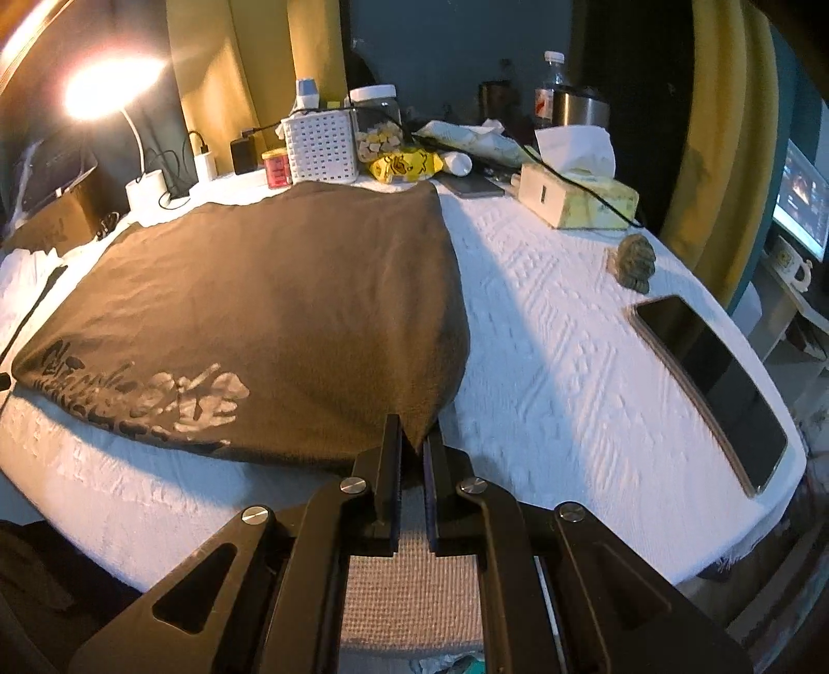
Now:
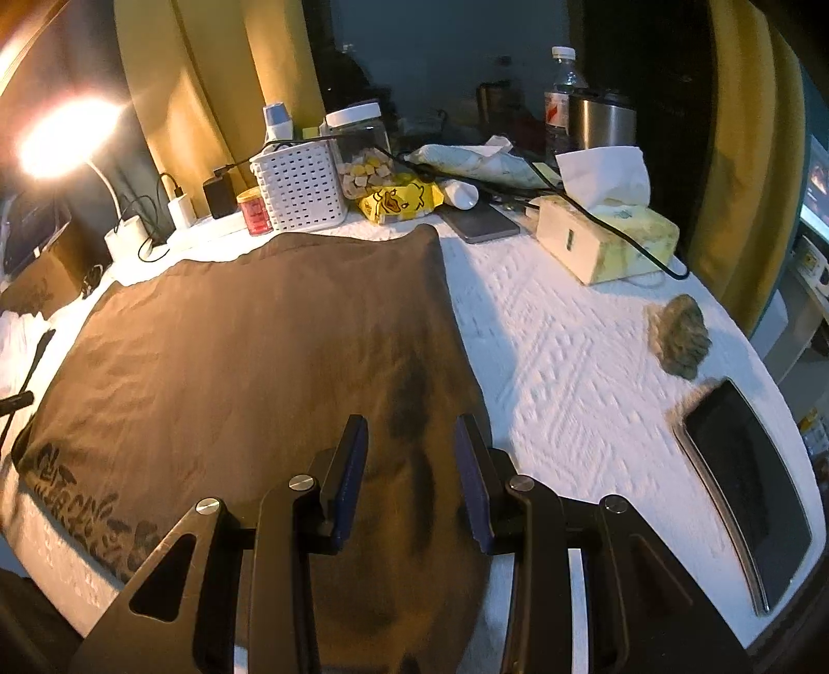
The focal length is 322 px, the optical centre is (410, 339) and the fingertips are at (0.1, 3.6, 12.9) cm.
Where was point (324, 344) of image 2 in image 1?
[335, 265]
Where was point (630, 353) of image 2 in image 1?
[590, 271]
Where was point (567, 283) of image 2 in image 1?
[541, 227]
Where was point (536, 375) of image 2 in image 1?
[511, 273]
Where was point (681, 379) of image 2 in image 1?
[635, 292]
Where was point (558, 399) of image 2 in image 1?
[528, 288]
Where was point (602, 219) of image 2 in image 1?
[569, 178]
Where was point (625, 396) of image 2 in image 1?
[585, 294]
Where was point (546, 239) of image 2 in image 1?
[525, 198]
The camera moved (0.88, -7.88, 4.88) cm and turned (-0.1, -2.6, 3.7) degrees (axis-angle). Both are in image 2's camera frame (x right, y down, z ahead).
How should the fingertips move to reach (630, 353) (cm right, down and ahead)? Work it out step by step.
Match in image 1: (590, 271)
Lens distortion: too large to triangulate
Estimated depth ≈ 18.4 cm
Right of the camera ≈ 15.2 cm
Down from the camera ≈ 1.0 cm
Offset = (right, down, depth) − fingertips = (15.2, 1.0, 18.4) − (0.1, 3.6, 12.9) = (15.1, -2.6, 5.5) cm
Between the fingers? no
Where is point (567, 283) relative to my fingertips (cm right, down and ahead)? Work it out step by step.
Match in image 1: (541, 227)
Lens distortion: too large to triangulate
Estimated depth ≈ 24.5 cm
Right of the camera ≈ 13.2 cm
Down from the camera ≈ -4.7 cm
Offset = (right, down, depth) − fingertips = (13.2, -4.7, 24.5) − (0.1, 3.6, 12.9) = (13.1, -8.3, 11.6) cm
Between the fingers? no
